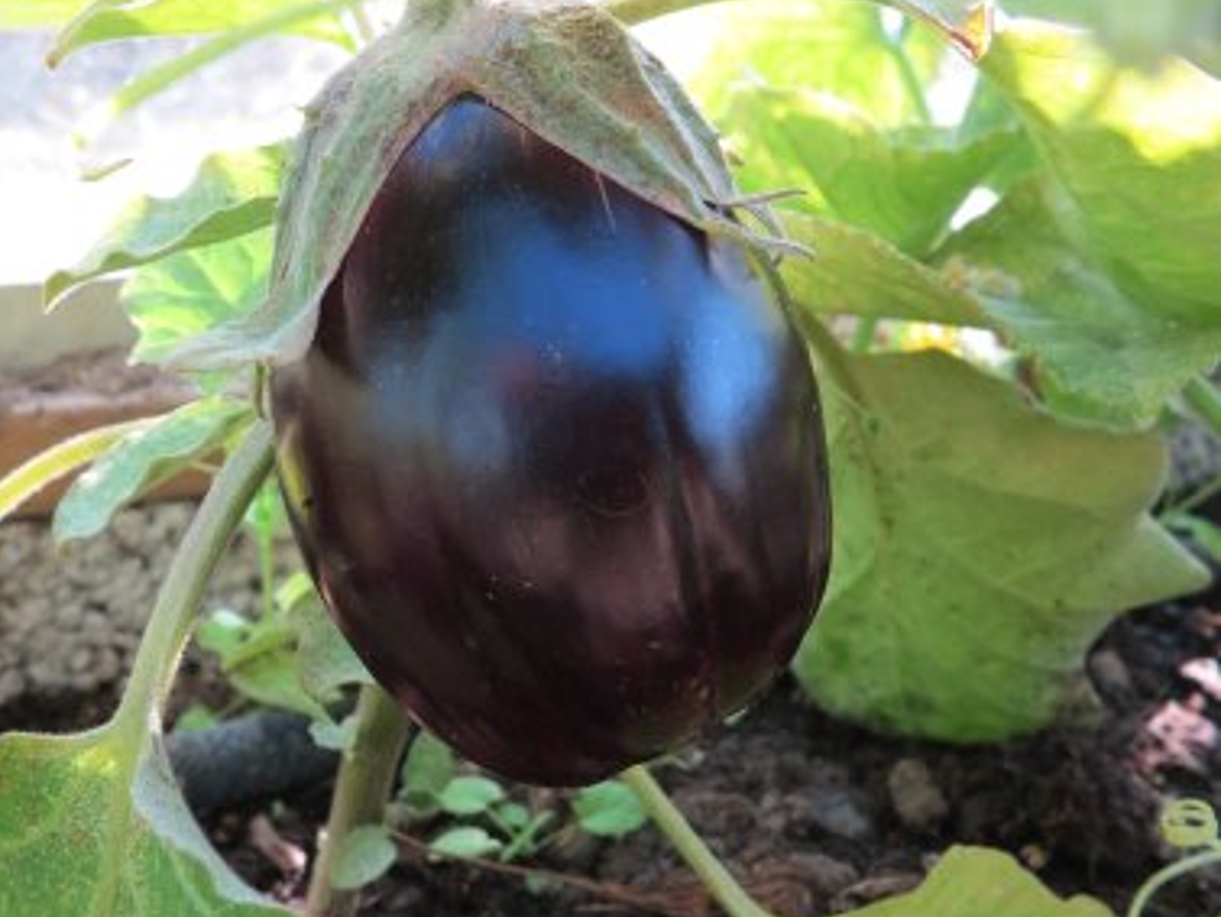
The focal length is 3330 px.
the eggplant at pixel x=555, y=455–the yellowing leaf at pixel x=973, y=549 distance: 28.8 cm
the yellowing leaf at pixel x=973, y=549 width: 9.6 cm
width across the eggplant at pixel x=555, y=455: 9.9 cm
